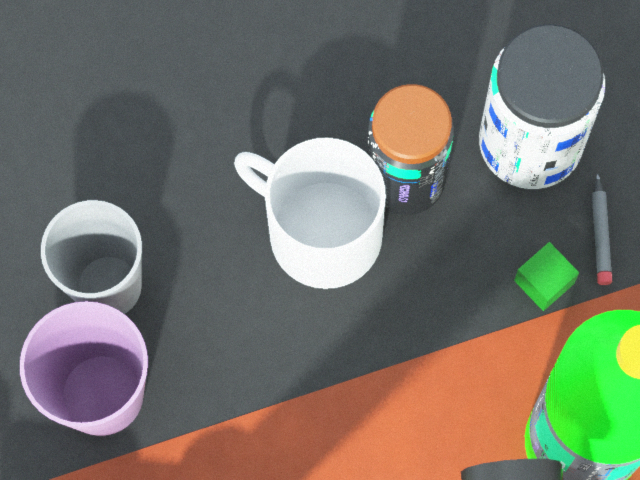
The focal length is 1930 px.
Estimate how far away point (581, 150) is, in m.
1.474
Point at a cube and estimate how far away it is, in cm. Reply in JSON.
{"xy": [546, 276], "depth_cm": 146.5}
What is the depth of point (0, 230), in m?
1.514
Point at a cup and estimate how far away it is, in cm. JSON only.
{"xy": [85, 368], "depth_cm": 147.9}
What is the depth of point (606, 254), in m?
1.492
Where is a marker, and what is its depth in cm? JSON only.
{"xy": [601, 234], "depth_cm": 149.7}
